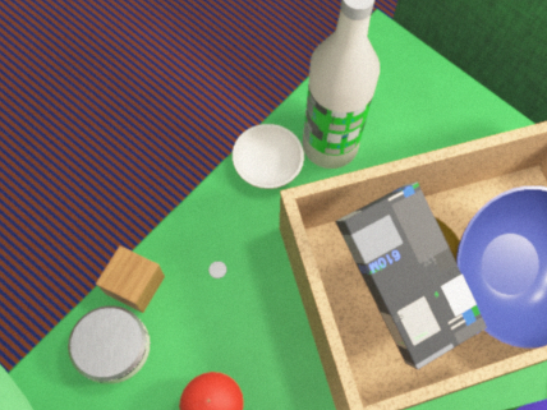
<question>Which is the more faraway one, the spot at pixel (x=325, y=184) or the bowl at (x=267, y=156)?</question>
<answer>The bowl at (x=267, y=156)</answer>
<question>Please compute the straight-line distance between the spot at pixel (x=469, y=307) and the bottle at (x=341, y=84).</question>
<answer>About 27.1 centimeters</answer>
<question>Say the depth of the bottle at (x=341, y=84).</question>
<answer>About 70.8 centimeters</answer>
<question>Of the two, the spot at pixel (x=251, y=121) and the cube at (x=130, y=279), which one is farther back?</question>
<answer>The spot at pixel (x=251, y=121)</answer>
<question>How far into the scene is the spot at pixel (x=260, y=109), counting from the camera?</question>
<answer>About 188.2 centimeters</answer>
<question>Which is at less depth: the spot at pixel (x=469, y=307) or the spot at pixel (x=390, y=353)?</question>
<answer>The spot at pixel (x=469, y=307)</answer>
<question>distance from the bowl at (x=267, y=156) to the spot at pixel (x=390, y=353)?</question>
<answer>About 30.0 centimeters</answer>
<question>Say the depth of the spot at pixel (x=532, y=164).</question>
<answer>About 87.8 centimeters</answer>
